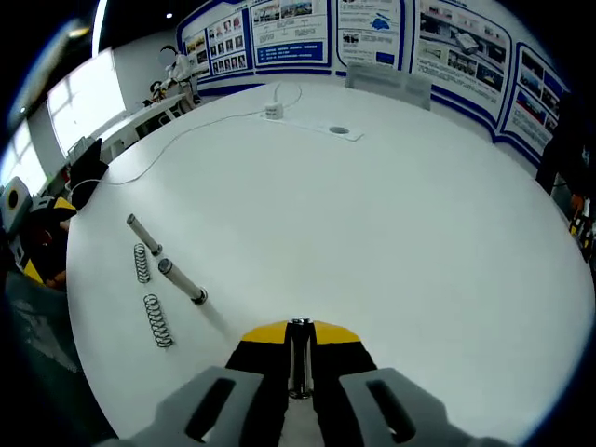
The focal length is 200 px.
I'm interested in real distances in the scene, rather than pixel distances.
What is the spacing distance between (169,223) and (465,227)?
387 millimetres

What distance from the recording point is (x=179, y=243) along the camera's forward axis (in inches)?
7.58

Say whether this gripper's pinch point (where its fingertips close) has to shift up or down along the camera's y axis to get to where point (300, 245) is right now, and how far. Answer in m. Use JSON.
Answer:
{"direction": "up", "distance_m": 0.047}

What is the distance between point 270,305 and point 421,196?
0.762ft

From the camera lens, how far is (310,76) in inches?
68.91

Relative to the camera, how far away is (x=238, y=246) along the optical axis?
188 millimetres

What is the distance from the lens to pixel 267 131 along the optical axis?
0.37 meters

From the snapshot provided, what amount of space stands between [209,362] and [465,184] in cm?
43.1

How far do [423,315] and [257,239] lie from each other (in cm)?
17.3

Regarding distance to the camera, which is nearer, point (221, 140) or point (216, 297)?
point (216, 297)

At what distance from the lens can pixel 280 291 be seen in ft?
0.52

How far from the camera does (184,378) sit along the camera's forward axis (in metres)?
0.10

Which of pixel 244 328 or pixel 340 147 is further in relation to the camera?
pixel 340 147

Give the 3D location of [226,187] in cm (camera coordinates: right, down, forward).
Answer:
(-10.1, -5.8, 25.0)

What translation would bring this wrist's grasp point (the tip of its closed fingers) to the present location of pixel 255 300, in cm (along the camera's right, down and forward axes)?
(-4.2, -0.3, 2.8)

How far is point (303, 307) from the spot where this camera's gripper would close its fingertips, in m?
0.02

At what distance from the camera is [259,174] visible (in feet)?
0.87

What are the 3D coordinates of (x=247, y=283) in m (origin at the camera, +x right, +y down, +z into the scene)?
(-0.047, 0.047, 0.163)

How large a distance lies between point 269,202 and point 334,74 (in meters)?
2.16

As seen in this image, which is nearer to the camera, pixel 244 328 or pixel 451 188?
pixel 244 328

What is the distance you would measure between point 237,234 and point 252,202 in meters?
0.05

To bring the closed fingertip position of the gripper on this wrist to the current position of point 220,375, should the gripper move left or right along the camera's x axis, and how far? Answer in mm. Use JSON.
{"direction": "left", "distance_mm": 33}

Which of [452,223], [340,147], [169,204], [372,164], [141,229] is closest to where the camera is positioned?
[141,229]

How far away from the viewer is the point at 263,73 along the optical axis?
1.99 m

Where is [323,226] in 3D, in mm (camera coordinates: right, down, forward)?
(23, -3, 201)

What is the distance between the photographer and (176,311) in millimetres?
143

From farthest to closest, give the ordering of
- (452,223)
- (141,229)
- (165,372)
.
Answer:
(452,223)
(141,229)
(165,372)
